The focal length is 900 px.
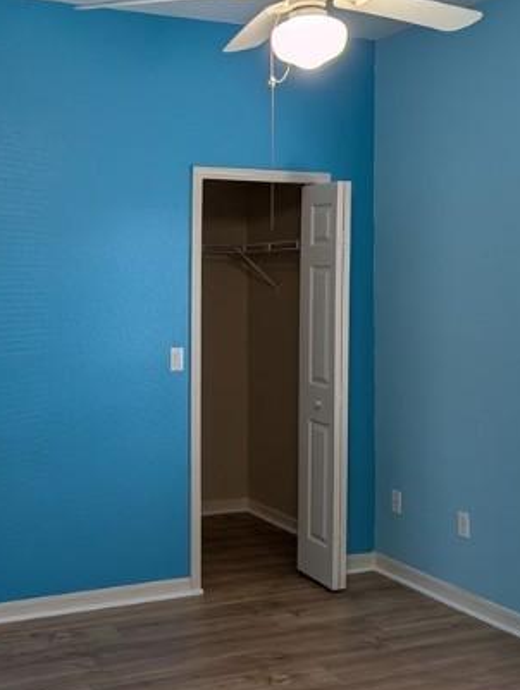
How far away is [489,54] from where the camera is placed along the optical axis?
424 centimetres

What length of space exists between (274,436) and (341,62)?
2517mm

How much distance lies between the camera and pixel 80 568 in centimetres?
436

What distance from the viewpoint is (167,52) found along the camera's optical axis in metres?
4.40

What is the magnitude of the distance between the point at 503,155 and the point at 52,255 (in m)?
2.14

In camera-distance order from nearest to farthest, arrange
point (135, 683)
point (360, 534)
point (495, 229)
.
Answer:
1. point (135, 683)
2. point (495, 229)
3. point (360, 534)

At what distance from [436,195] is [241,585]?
224 centimetres

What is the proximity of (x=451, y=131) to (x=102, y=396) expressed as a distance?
2.15 metres

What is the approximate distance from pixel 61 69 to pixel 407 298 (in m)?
2.14

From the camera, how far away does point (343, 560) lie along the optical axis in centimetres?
473

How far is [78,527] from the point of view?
433cm

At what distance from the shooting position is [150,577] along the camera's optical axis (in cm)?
454

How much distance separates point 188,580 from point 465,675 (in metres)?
1.44

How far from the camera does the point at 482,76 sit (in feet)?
14.1

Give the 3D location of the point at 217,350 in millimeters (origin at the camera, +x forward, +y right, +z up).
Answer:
(6333, -299, -32)

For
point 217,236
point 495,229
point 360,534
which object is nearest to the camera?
point 495,229

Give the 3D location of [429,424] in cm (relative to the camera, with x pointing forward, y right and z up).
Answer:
(475, 85, -39)

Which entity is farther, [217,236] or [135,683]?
[217,236]

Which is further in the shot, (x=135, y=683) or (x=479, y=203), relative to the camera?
(x=479, y=203)

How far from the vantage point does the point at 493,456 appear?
437 centimetres

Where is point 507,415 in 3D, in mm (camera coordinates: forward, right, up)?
(4278, 1114, -312)

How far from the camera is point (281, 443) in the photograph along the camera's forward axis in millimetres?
6077

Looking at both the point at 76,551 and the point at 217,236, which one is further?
the point at 217,236
